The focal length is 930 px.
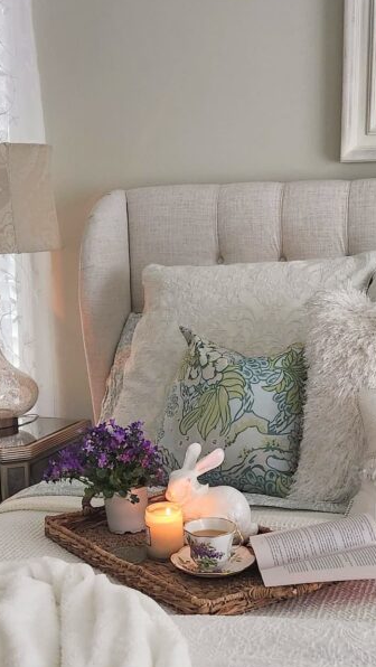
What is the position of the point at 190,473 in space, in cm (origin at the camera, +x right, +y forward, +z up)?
(1, 175, -27)

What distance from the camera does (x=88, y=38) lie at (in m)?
3.03

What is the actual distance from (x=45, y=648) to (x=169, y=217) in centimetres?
186

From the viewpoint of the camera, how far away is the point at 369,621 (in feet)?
4.64

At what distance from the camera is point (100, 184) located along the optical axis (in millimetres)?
3077

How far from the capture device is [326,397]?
2.06m

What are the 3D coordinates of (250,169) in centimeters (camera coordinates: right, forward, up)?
(19, 291, 50)

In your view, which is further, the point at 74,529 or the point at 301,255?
the point at 301,255

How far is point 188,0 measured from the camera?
9.57ft

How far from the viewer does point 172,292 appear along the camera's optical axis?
251cm

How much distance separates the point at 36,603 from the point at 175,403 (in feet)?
3.37

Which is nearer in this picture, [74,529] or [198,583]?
[198,583]

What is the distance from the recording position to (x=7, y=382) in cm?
279

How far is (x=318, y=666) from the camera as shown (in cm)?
115

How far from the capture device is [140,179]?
9.94ft

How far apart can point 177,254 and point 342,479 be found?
1068 mm

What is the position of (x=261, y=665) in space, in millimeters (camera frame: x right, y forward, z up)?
(94, 1165, -422)

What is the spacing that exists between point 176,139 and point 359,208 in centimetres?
66

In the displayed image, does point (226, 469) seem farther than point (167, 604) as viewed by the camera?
Yes

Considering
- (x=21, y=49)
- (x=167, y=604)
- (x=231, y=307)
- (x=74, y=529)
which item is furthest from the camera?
(x=21, y=49)

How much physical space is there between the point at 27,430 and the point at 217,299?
0.80 m

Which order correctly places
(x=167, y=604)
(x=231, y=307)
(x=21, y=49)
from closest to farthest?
(x=167, y=604)
(x=231, y=307)
(x=21, y=49)

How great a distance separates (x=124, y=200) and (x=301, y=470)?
1196 mm
